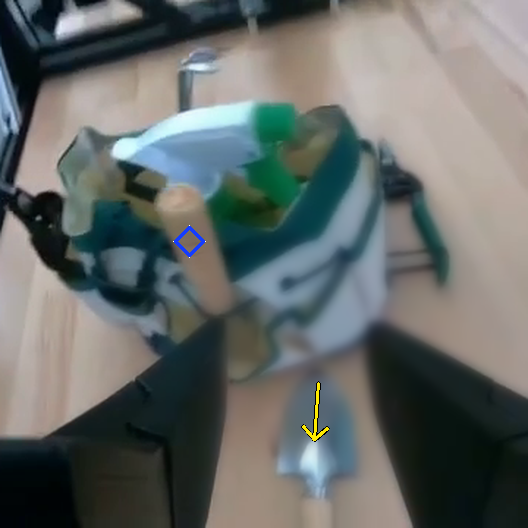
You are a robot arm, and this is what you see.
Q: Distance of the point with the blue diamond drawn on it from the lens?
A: Roughly 18.2 cm.
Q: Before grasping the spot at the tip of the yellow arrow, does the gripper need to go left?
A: No
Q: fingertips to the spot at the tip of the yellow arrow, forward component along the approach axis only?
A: That'd be 13.9 cm.
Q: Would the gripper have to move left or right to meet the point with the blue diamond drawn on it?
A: Easy: left.
